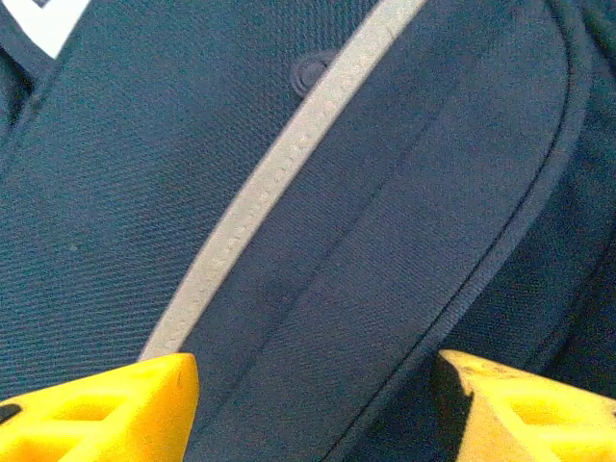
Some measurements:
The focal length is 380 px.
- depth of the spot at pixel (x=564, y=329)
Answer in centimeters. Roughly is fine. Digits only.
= 11
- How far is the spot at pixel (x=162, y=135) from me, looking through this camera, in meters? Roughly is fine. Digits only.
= 0.12
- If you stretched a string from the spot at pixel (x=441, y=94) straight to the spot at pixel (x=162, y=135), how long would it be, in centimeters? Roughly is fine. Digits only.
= 8
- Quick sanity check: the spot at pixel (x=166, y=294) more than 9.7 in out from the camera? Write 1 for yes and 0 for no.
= 0
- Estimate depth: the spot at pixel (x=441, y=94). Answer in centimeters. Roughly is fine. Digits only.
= 10
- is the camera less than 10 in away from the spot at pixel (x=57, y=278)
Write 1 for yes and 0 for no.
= 1
